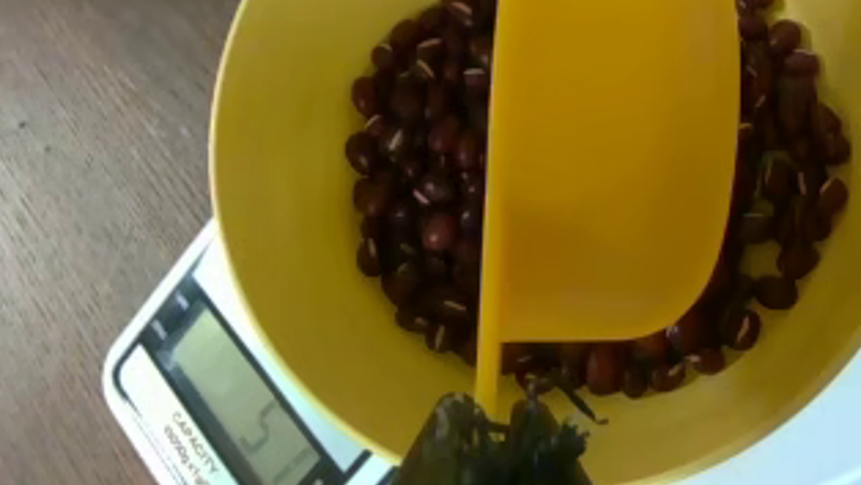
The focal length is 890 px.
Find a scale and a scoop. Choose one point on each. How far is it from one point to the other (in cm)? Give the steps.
Scale: pixel (270, 478), depth ≈ 21.1 cm
Scoop: pixel (615, 58), depth ≈ 10.7 cm
Difference in the image plane ≈ 11.6 cm
Depth difference = 21.1 - 10.7 = 10.4 cm
Total distance = √(difference in the image plane² + depth difference²) = √(11.6² + 10.4²) = 15.6 cm
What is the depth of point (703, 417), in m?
0.138
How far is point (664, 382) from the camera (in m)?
0.159
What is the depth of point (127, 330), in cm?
23.7
